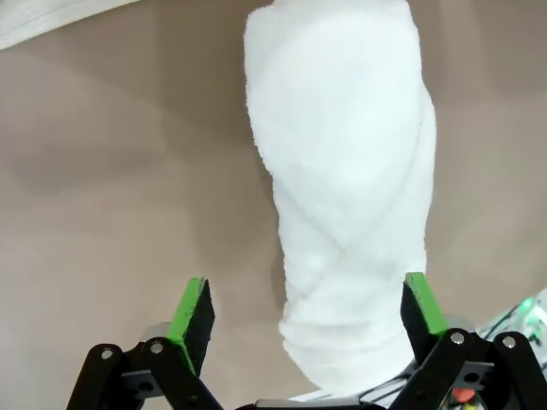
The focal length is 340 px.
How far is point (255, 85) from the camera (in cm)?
14.0
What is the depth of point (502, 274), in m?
0.284
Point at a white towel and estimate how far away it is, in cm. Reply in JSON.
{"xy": [345, 194], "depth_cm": 13.7}
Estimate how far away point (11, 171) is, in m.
0.156
